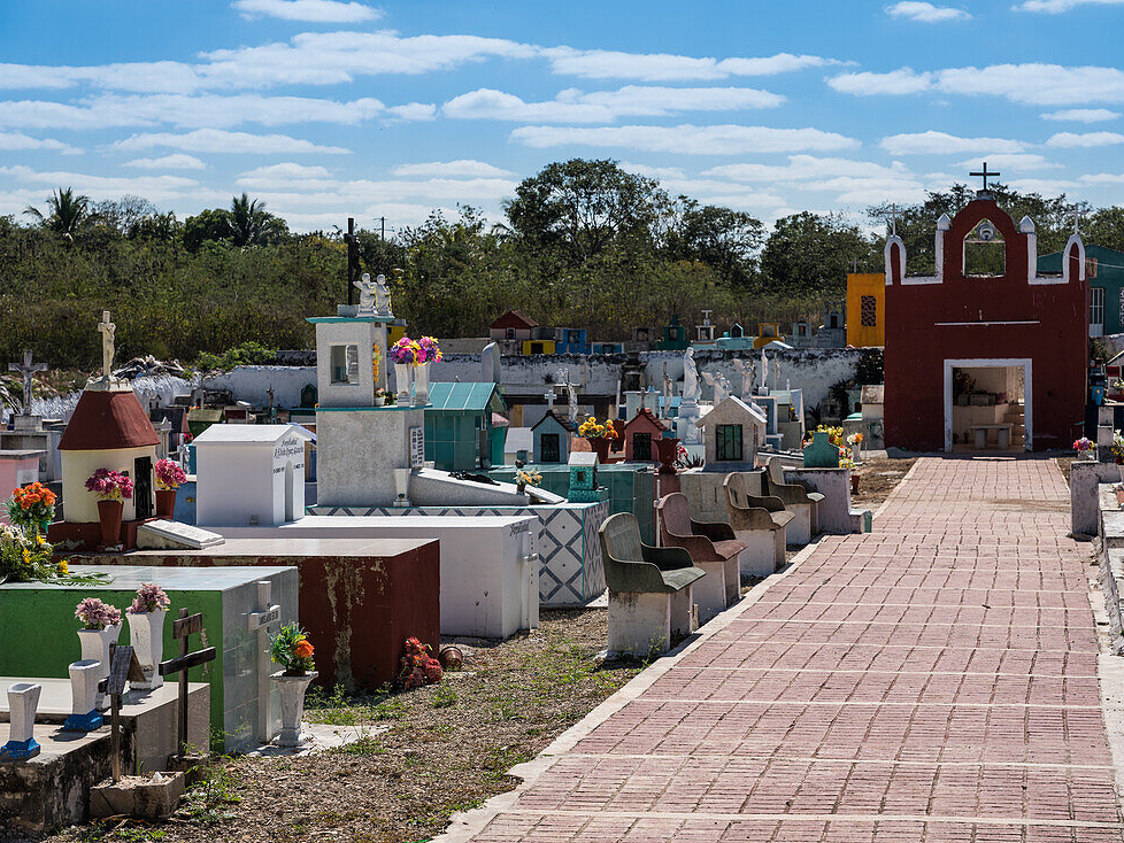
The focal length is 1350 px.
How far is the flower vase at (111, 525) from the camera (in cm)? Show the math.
Edge pixels: (109, 499), (109, 551)
Physical size ≈ 41.4 cm
Size in pixels = 551 - 499 = 52 px
Distance from the camera = focal length · physical size / size in pixels = 1350 · 41.4 / 52 = 1074.8 cm
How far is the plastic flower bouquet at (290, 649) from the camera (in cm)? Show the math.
Edge pixels: (293, 622), (293, 676)
Physical size ≈ 34.2 cm
Size in pixels = 676 - 622 = 54 px
Distance from the camera = focal length · physical size / size in pixels = 1350 · 34.2 / 54 = 855.0 cm
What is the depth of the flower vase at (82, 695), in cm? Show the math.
Edge pixels: (83, 659), (83, 732)
Physical size ≈ 36.9 cm
Size in pixels = 732 - 659 = 73 px
Distance from the camera = focal length · physical size / size in pixels = 1350 · 36.9 / 73 = 682.4 cm
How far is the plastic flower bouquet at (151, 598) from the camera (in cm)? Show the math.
Edge pixels: (127, 607), (169, 607)
Physical size ≈ 23.2 cm
Size in pixels = 169 - 127 = 42 px
Distance from the camera = focal length · physical size / size in pixels = 1350 · 23.2 / 42 = 745.7 cm
